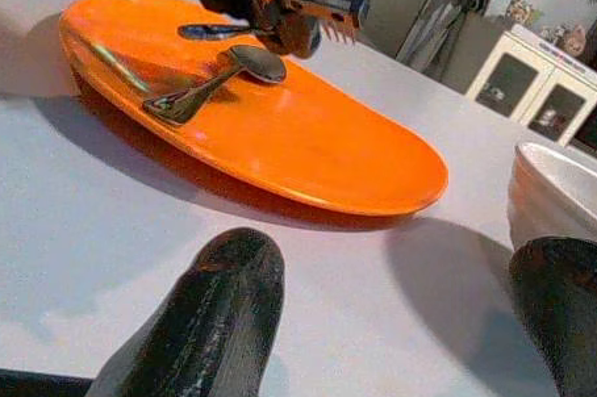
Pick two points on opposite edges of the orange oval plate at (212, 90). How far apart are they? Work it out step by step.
Physical size ≈ 19.7 cm
Opposite edges: (72, 5), (412, 211)
Apparent size = sqrt((412 - 72)^2 + (211 - 5)^2) = 398 px
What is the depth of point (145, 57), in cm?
27.8
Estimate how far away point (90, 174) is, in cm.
18.2
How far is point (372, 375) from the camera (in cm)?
16.7
